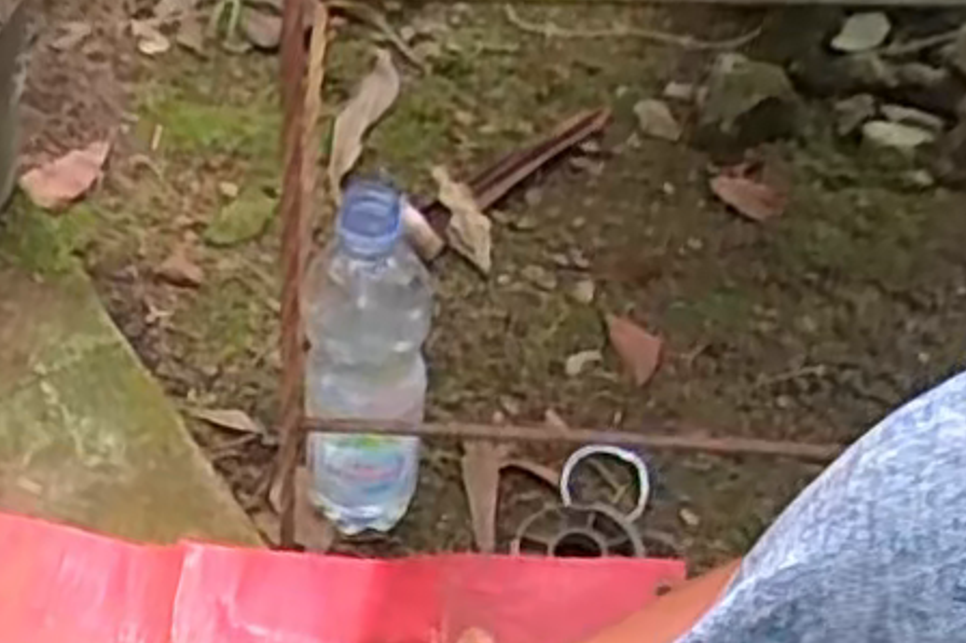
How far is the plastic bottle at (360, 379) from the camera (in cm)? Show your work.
Edge pixels: (378, 180), (351, 537)
True size: about 20.0 cm
Size in pixels = sqrt((378 - 351)^2 + (537 - 180)^2) = 358 px
Focal length: about 1340 px
Distance from the camera = focal length * true size / size in pixels = 1340 * 20.0 / 358 = 74.9 cm
